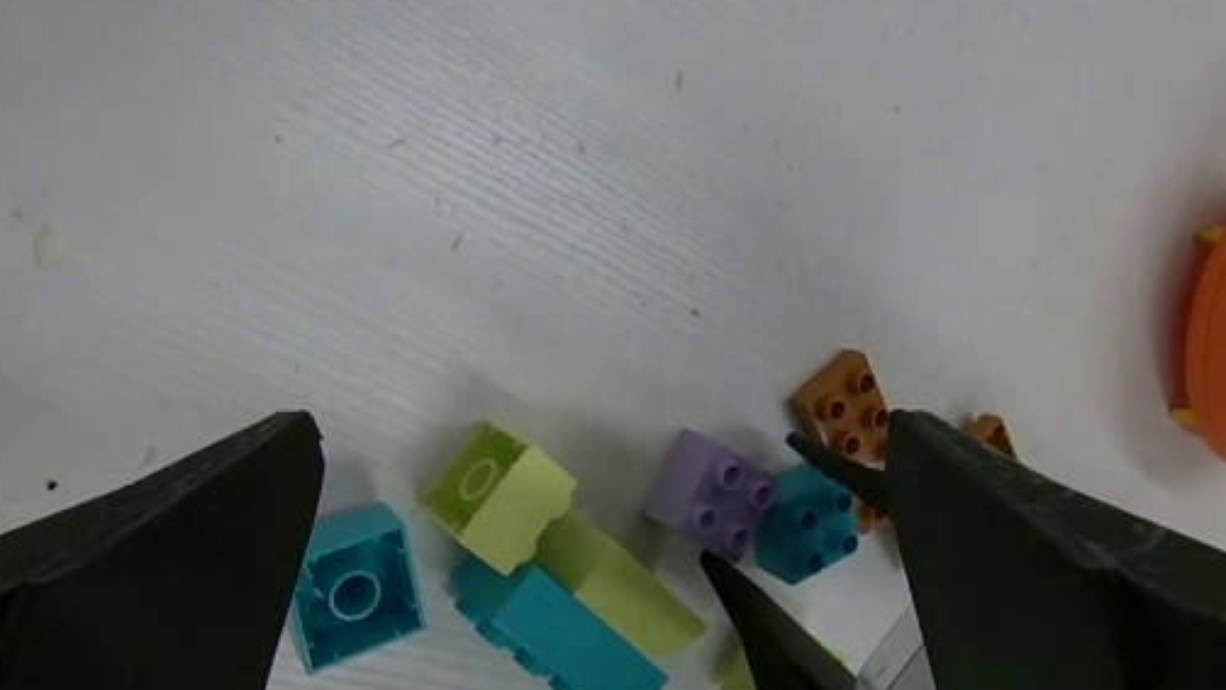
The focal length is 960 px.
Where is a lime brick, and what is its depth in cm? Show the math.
Position in the image: (581, 557)
Opposite edges: (597, 612), (638, 564)
Size in pixels = √((638 - 597)² + (612 - 564)²) = 63 px
Real size ≈ 1.8 cm
Distance = focal length · real size / size in pixels = 960 · 1.8 / 63 = 27.4 cm
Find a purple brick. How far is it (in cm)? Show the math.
Position in the image: (710, 496)
Opposite edges: (661, 467), (759, 521)
Size in pixels = √((759 - 661)² + (521 - 467)²) = 112 px
Real size ≈ 3.7 cm
Distance = focal length · real size / size in pixels = 960 · 3.7 / 112 = 31.7 cm
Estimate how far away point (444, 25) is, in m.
0.254
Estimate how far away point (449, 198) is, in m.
0.262
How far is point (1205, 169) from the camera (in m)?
0.456
